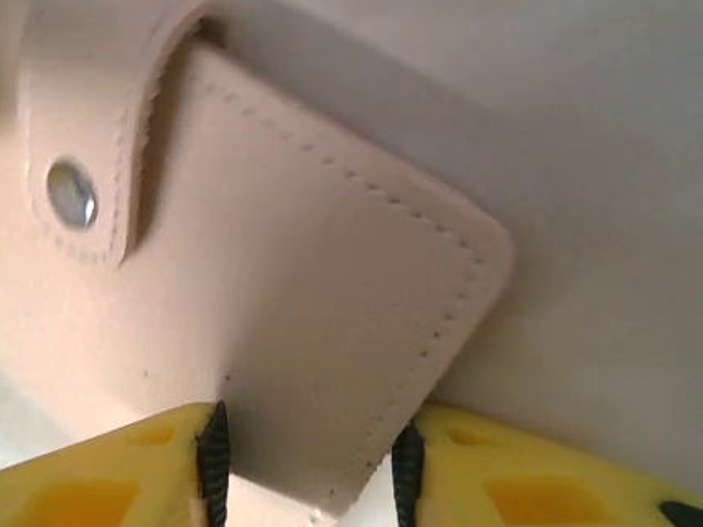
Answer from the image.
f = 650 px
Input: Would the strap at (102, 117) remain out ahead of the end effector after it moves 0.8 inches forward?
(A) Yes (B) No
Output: B
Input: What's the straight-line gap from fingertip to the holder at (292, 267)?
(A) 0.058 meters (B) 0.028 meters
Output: B
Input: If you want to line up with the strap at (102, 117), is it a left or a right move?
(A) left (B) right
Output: A
